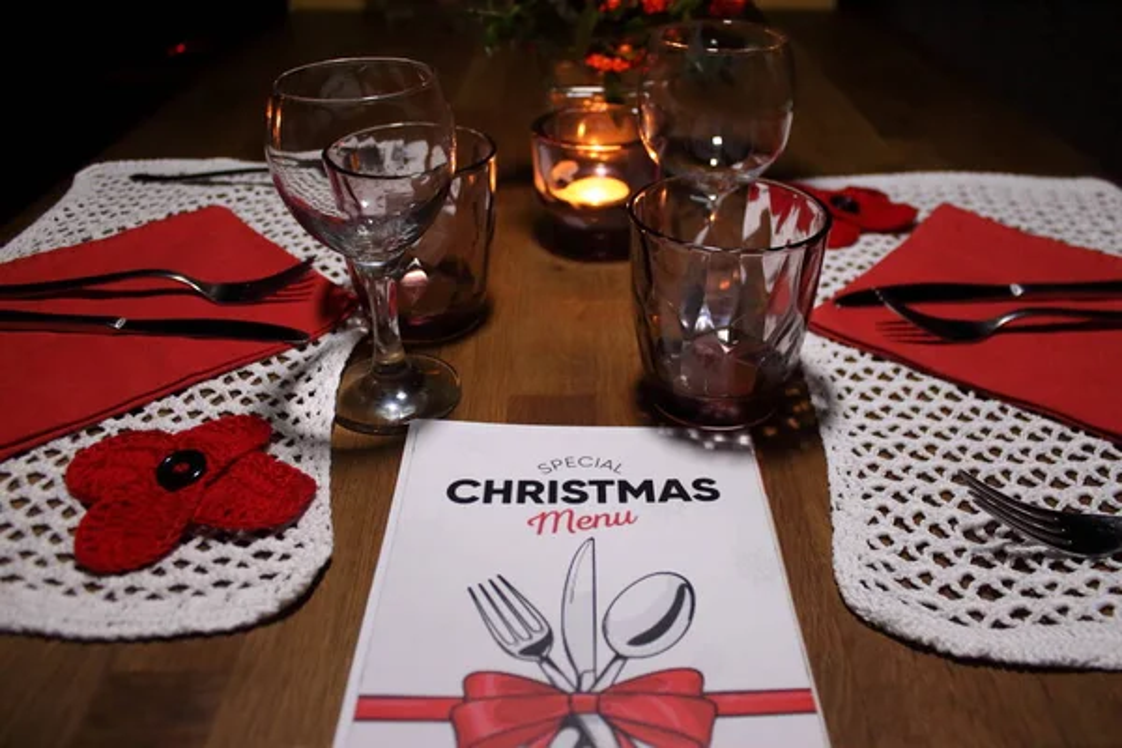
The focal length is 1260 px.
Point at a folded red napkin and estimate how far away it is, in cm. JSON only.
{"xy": [1005, 356], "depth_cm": 55.0}
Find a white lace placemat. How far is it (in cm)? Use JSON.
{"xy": [982, 434], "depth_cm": 50.9}
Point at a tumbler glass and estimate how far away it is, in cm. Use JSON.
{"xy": [722, 294], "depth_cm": 52.1}
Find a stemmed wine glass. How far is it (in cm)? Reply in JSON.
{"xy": [367, 208], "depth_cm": 50.0}
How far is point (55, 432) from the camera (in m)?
0.495
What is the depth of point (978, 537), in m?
0.459
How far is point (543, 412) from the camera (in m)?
0.523
